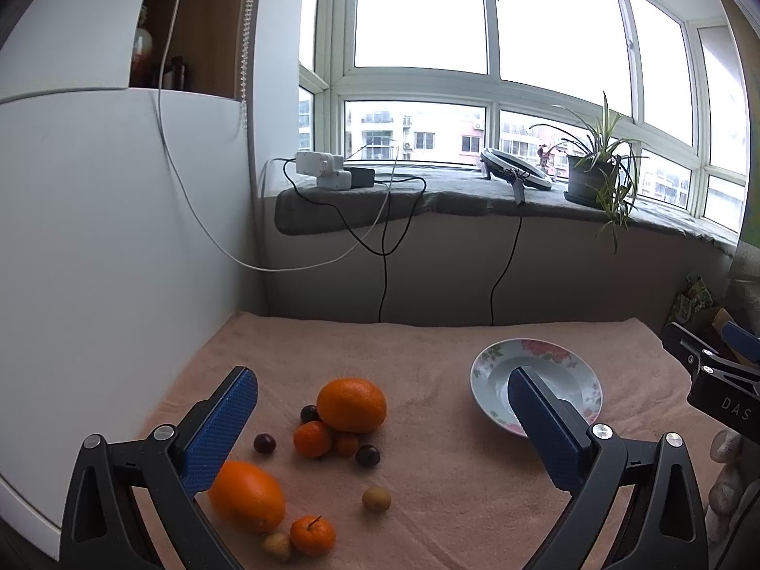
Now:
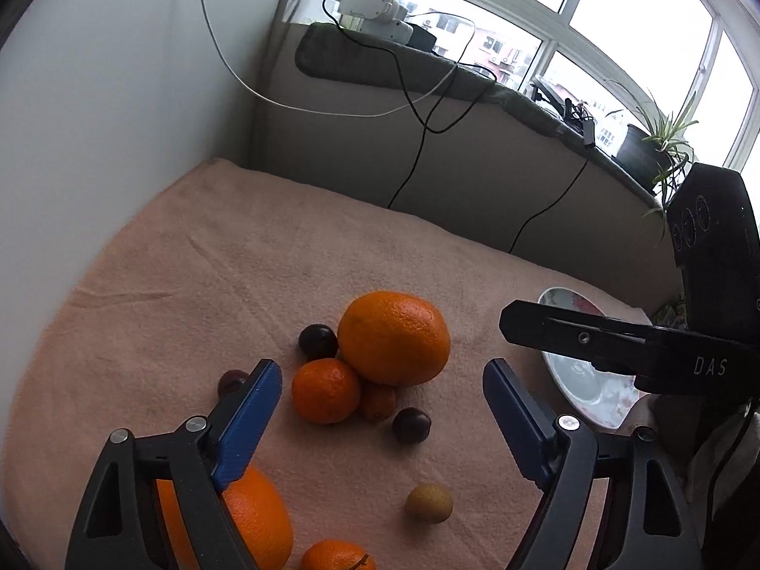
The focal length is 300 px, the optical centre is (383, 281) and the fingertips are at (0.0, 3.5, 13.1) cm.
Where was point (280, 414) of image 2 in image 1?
[289, 455]
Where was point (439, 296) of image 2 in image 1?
[398, 375]
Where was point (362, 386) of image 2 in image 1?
[333, 434]
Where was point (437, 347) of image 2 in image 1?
[367, 405]
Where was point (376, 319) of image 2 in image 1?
[328, 393]
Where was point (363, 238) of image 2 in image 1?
[344, 348]
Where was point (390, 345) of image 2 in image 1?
[336, 407]
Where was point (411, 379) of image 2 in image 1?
[357, 425]
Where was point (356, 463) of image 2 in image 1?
[333, 479]
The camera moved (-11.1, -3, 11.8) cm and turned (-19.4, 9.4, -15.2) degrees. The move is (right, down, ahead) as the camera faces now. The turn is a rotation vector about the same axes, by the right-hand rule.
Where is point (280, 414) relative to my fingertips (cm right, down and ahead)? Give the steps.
Match in image 1: (289, 455)
Lens distortion: too large to triangulate
Depth by eye ≈ 15.9 cm
Right of the camera ≈ -6.1 cm
Down from the camera ≈ 7.9 cm
Offset = (right, down, depth) - fingertips = (-6.1, 7.9, 15.9) - (0.0, 3.5, 13.1) = (-6.1, 4.4, 2.8) cm
Is that point where the fingertips would close? no
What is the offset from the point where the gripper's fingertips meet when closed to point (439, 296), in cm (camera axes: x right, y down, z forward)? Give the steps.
Match in image 1: (398, 375)
Lens distortion: small
Without the rotation = (398, 375) rotated by (19.4, -9.4, 15.2) degrees = (338, 266)
Shift in x = 338 - 439 = -101 px
Pixels from centre = 338 - 383 = -45 px
Depth = (focal length × move right - pixels from centre × move ahead) / shift = (300 × (-11.1) - (-45) × 11.8) / (-101) = (-3330 - (-531)) / (-101) = -2799 / (-101) = 27.7 cm
Right of the camera = (x - centre x) × depth / focal length = (439 - 383) × 27.7 / 300 = 5.2 cm
Down from the camera = (y - centre y) × depth / focal length = (296 - 281) × 27.7 / 300 = 1.4 cm
Offset = (right, down, depth) - fingertips = (5.2, 1.4, 27.7) - (0.0, 3.5, 13.1) = (5.2, -2.1, 14.6) cm
Is that point where the fingertips would close? no
